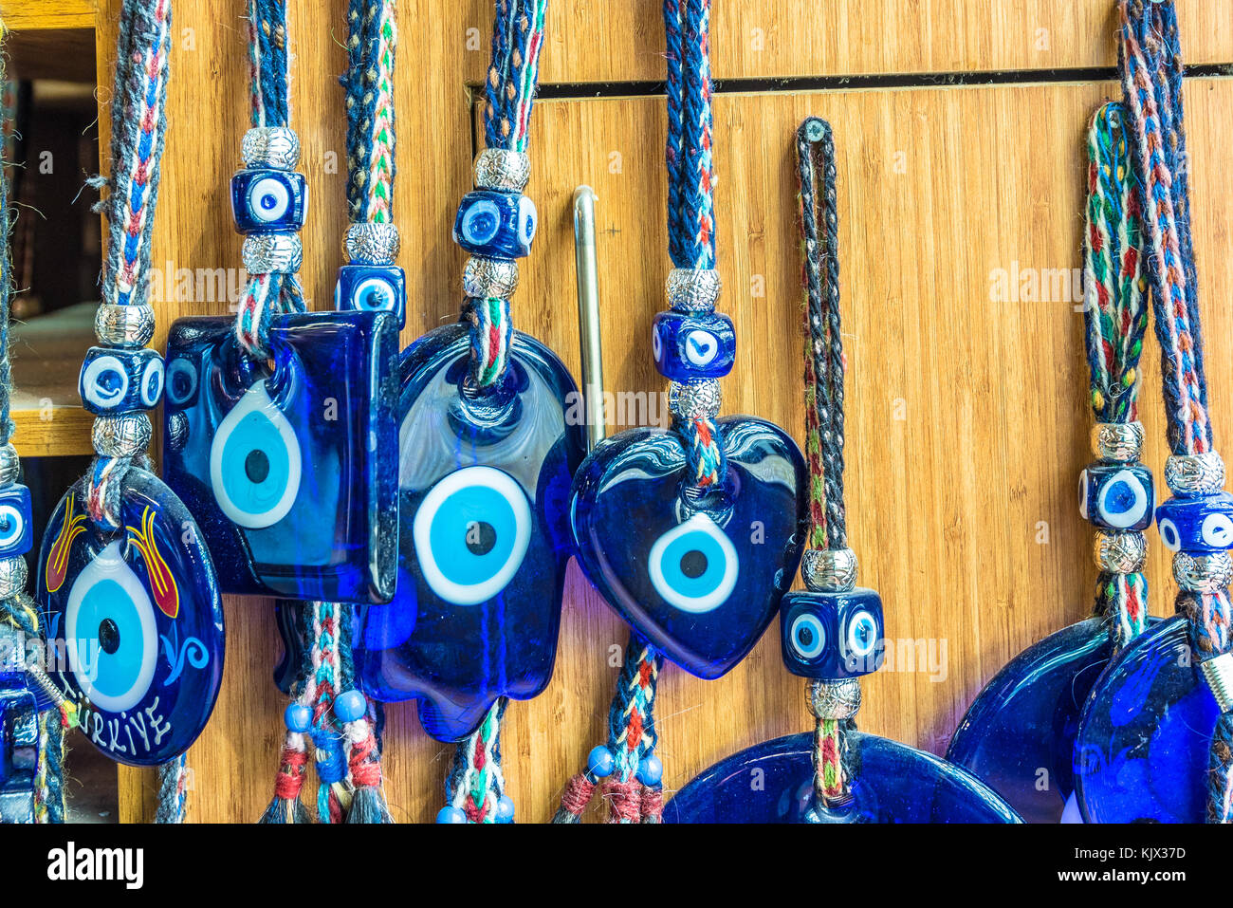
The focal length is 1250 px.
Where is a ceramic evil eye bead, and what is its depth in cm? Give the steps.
Pixel: (831, 633)
Edges: (780, 634), (882, 632)
Size in the image = sqrt((882 - 780)^2 + (634 - 632)^2) = 102 px
Actual size ≈ 2.2 cm
Depth = focal length * actual size / size in the image = 1250 * 2.2 / 102 = 27.0 cm
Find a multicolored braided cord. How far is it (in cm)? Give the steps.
Pixel: (1113, 319)
Edges: (1110, 103), (1125, 644)
Size in the image = sqrt((1125 - 1110)^2 + (644 - 103)^2) = 541 px
Actual size ≈ 12.1 cm
Depth = focal length * actual size / size in the image = 1250 * 12.1 / 541 = 28.0 cm
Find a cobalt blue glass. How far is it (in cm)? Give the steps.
Pixel: (473, 532)
Edges: (448, 739), (514, 336)
Size in the image = sqrt((514 - 448)^2 + (739 - 336)^2) = 408 px
Actual size ≈ 8.9 cm
Depth = focal length * actual size / size in the image = 1250 * 8.9 / 408 = 27.3 cm
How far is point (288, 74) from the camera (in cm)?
28.0
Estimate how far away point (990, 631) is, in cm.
28.7
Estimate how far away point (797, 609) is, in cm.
27.1
